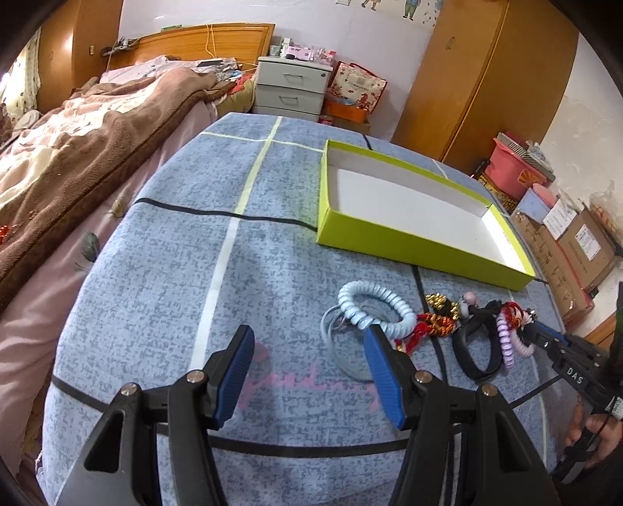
Is point (133, 272) more distant from the camera than 100 mm? (Y/N) Y
From where this photo was taken, how far away is point (207, 157)? About 238 mm.
Can you tell me which is farther away, point (251, 401) or point (457, 306)? Point (457, 306).
Find out if point (282, 247) is farther than 300 mm from the camera
(Y/N) N
What's the distance to point (312, 151) from the camera position? I'd say 297 mm.
For this image, determine the depth of point (426, 214). It's roughly 259 mm from the lens.
Please compute the straight-line distance between point (133, 272) and point (426, 214). Around 299 mm.
